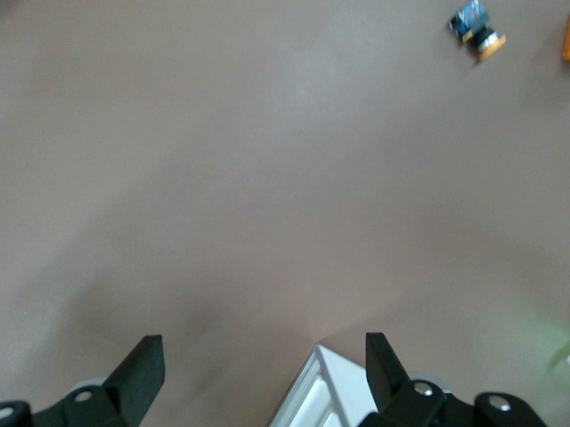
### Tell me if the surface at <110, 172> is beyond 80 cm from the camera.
no

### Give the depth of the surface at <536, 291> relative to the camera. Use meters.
It's about 0.561 m away.

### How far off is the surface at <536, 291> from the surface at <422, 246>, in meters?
~0.213 m

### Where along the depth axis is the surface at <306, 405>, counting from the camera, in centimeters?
44.8 cm.

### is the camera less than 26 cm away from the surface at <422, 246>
no

